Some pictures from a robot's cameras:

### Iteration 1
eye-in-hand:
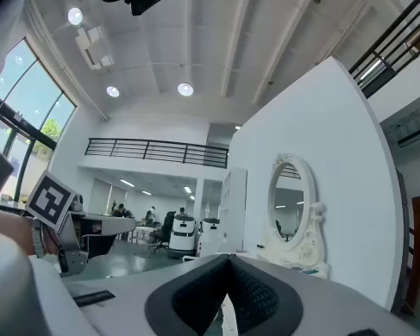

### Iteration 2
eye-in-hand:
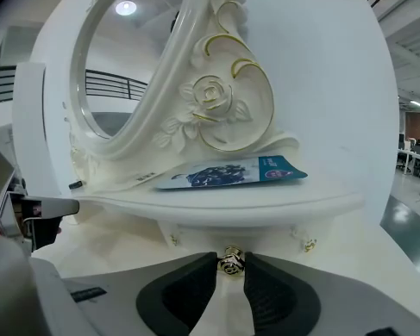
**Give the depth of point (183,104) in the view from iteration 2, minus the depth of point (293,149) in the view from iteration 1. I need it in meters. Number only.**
-0.63

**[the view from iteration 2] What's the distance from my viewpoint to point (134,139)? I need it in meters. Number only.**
0.24

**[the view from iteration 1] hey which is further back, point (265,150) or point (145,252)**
point (145,252)

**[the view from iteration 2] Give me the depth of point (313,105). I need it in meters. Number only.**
0.17

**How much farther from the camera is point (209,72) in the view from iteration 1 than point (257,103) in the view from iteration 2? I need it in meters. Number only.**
4.48

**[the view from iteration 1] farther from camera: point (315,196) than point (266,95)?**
No

